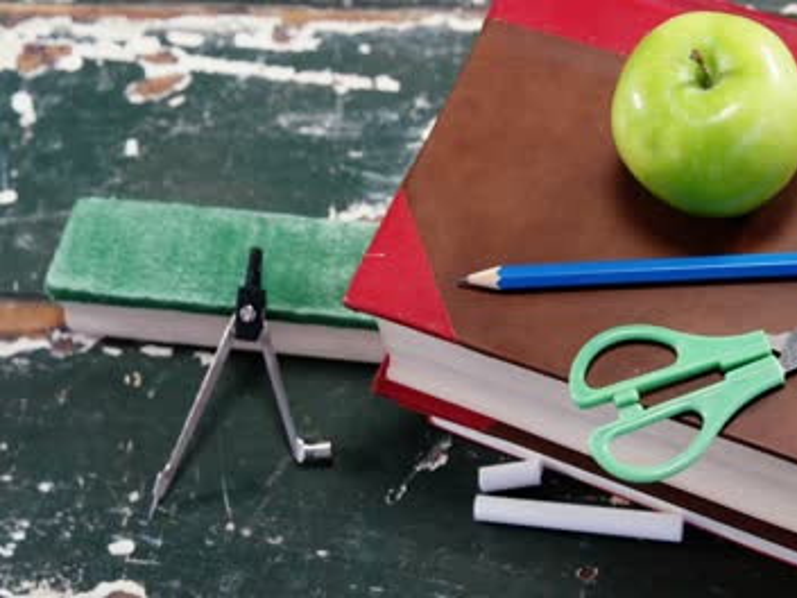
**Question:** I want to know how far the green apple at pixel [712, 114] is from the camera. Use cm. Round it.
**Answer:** 70 centimeters

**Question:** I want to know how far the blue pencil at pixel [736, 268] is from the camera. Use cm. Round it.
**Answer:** 73 centimeters

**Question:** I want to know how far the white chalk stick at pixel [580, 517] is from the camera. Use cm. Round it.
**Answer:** 80 centimeters

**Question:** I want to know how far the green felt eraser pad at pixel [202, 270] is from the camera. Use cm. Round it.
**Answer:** 83 centimeters

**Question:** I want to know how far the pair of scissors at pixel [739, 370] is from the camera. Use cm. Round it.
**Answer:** 71 centimeters

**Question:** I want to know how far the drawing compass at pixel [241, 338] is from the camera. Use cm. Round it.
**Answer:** 81 centimeters

